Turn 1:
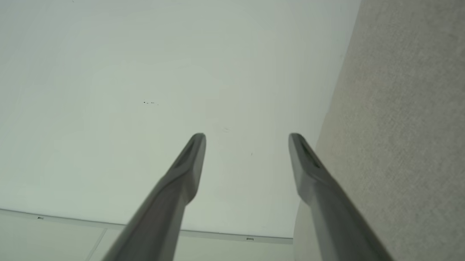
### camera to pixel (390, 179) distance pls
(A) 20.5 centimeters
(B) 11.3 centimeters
(A) 20.5 centimeters

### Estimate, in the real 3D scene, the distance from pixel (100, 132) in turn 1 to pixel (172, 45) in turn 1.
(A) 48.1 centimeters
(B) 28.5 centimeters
(A) 48.1 centimeters

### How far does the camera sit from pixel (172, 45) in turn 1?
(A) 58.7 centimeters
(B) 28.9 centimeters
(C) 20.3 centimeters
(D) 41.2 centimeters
(A) 58.7 centimeters

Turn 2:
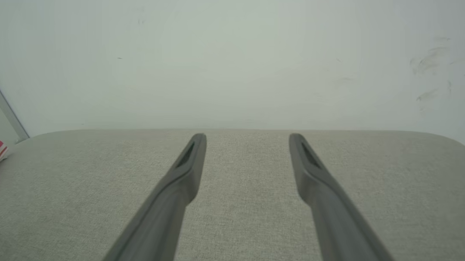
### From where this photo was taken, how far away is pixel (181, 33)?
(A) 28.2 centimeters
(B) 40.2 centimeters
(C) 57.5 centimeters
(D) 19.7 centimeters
(C) 57.5 centimeters

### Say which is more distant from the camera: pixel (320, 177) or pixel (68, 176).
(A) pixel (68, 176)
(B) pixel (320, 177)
(A) pixel (68, 176)

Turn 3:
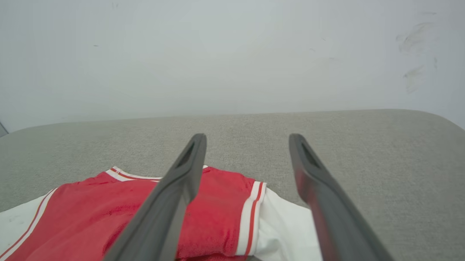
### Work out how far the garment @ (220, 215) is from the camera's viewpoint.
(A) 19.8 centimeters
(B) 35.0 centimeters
(A) 19.8 centimeters

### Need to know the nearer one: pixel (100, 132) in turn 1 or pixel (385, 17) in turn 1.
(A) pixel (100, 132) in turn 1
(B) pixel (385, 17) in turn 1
(B) pixel (385, 17) in turn 1

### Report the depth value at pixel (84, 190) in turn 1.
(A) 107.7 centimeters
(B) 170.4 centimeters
(A) 107.7 centimeters

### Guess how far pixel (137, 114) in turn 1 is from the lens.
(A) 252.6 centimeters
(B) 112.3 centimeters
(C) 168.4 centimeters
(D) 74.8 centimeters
(D) 74.8 centimeters

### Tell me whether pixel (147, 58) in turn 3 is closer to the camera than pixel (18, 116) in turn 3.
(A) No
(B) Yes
(B) Yes

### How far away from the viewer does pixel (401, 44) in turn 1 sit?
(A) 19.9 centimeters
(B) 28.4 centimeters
(A) 19.9 centimeters

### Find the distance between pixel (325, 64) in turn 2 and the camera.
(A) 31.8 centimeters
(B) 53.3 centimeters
(B) 53.3 centimeters

